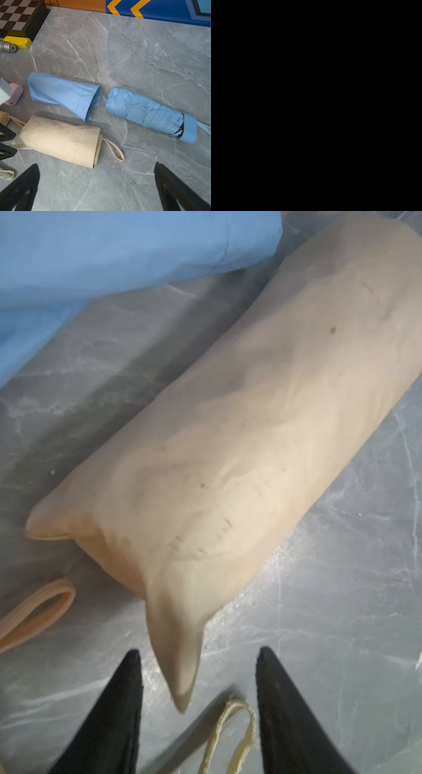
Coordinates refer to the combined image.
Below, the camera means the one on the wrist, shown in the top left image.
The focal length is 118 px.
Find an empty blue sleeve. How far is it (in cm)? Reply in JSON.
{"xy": [63, 95], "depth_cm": 26.2}
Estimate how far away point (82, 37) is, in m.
0.385
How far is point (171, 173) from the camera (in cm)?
7.9
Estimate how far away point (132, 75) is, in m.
0.310
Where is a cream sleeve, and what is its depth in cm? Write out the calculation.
Location: (58, 139)
Edges: (21, 128), (100, 149)
Size in the image = √((100 - 21)² + (149 - 128)²) = 82 px
Actual size ≈ 16.3 cm
Depth = focal length × actual size / size in the image = 118 × 16.3 / 82 = 23.5 cm
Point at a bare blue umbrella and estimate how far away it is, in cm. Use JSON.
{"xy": [147, 111], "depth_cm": 23.0}
